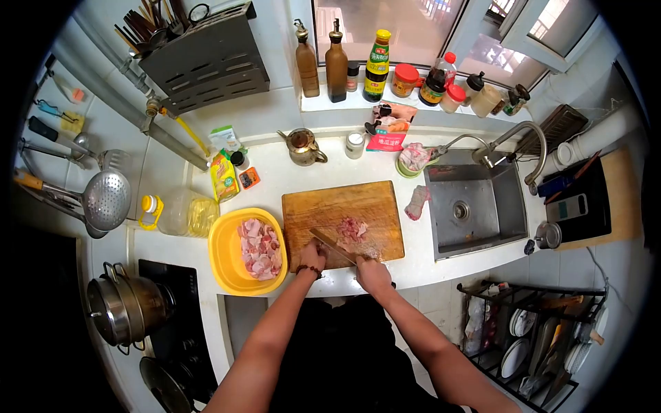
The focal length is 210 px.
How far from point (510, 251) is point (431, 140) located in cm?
58.4

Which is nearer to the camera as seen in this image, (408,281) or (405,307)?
(405,307)

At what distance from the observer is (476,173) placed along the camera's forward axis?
88.1 centimetres

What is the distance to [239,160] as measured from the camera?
0.710 m

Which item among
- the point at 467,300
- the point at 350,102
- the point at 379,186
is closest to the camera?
the point at 350,102

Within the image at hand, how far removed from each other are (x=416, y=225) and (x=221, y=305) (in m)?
0.813

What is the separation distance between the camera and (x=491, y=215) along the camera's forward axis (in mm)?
911

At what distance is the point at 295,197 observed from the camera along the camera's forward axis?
713 mm

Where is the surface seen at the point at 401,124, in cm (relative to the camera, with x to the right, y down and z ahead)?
(22.1, -26.3, 65.9)

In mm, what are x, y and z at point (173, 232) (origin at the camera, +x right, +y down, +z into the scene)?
(-478, 91, 485)

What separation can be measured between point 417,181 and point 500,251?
0.462 metres

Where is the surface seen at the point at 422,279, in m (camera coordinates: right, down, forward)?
(0.308, 0.276, 0.673)

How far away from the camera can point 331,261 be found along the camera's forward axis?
0.659 meters

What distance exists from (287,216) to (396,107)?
1.681ft

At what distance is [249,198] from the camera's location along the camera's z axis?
0.725m

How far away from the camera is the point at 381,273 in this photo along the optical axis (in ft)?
1.799

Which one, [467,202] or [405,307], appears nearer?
[405,307]

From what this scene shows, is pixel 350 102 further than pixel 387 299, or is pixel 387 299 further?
pixel 350 102

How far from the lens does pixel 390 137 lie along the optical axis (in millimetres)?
702

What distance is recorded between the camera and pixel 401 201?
727mm

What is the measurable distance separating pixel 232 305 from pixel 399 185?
2.763 feet

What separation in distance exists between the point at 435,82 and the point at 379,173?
15.12 inches

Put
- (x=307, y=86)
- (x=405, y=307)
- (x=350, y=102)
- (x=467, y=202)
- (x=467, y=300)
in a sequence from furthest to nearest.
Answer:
(x=467, y=300)
(x=467, y=202)
(x=350, y=102)
(x=307, y=86)
(x=405, y=307)
